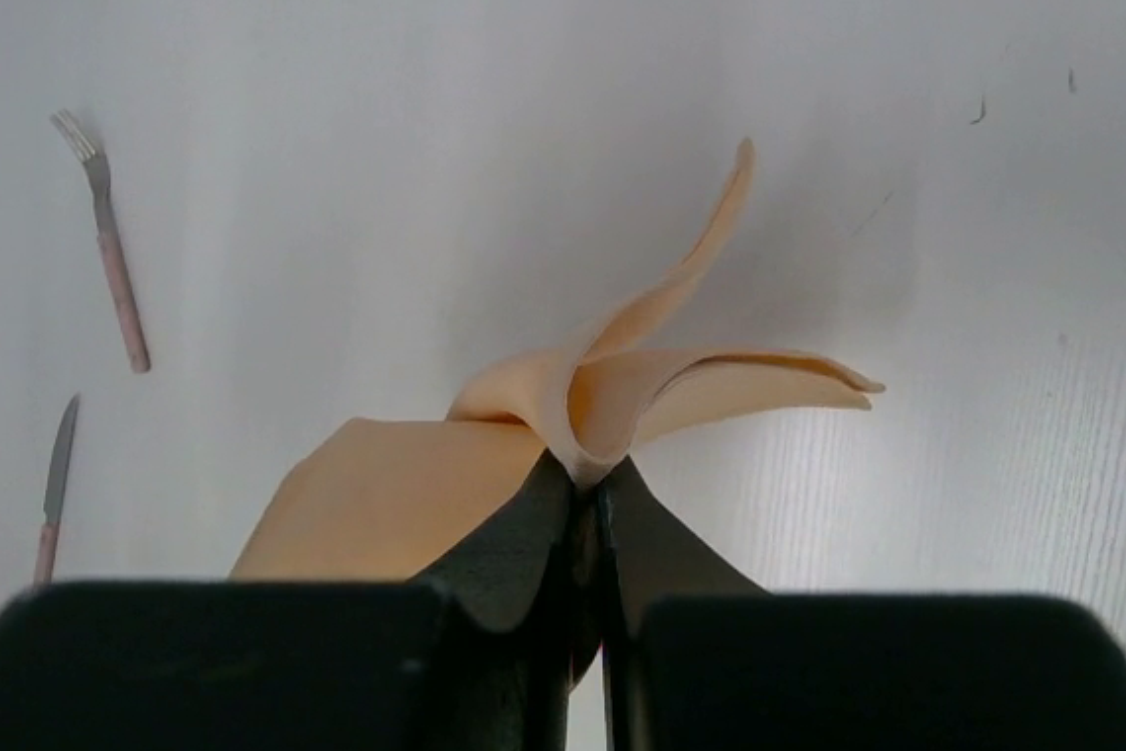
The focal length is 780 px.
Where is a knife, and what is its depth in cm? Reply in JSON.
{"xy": [56, 481], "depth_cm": 66.1}
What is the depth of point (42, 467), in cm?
66.9
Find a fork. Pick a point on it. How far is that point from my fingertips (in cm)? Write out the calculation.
Where the fingertips would meet: at (583, 440), depth ≈ 14.9 cm
Fork: at (87, 151), depth ≈ 61.8 cm
Ahead = object depth − fingertip depth = 61.8 − 14.9 = 46.9 cm
Right of the fingertips ≈ -40.9 cm
Down from the fingertips ≈ -17.6 cm
Total distance = √(ahead² + right² + down²) = √(46.9² + (-40.9)² + (-17.6)²) = 64.7 cm
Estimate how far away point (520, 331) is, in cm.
49.2
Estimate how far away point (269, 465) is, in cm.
57.4
